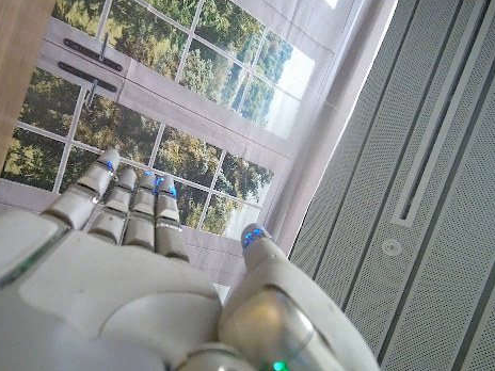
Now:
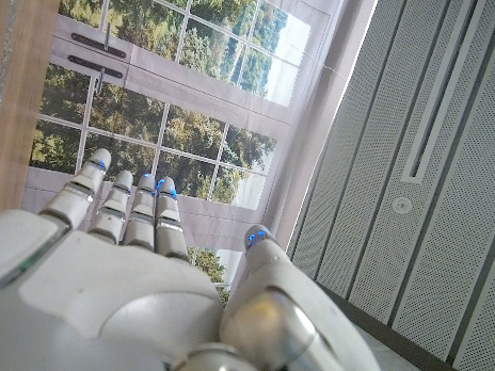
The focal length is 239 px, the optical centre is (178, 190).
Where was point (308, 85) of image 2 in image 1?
[309, 120]
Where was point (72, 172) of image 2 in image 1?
[49, 188]
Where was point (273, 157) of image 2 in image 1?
[269, 189]
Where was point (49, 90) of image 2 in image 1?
[33, 96]
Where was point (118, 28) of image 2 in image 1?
[117, 39]
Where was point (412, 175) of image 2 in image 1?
[402, 217]
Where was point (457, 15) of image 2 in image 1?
[448, 67]
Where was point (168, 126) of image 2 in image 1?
[161, 147]
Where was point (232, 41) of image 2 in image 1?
[235, 67]
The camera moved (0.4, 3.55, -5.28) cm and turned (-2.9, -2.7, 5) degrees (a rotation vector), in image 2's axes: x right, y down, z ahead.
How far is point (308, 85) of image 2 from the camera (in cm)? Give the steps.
Same point in image 1: (309, 120)
Lens distortion: small, but non-square pixels can throw off triangulation
Estimated depth: about 78.3 cm
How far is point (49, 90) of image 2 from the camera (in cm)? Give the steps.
Same point in image 1: (33, 96)
Lens distortion: small, but non-square pixels can throw off triangulation
Estimated depth: about 56.1 cm
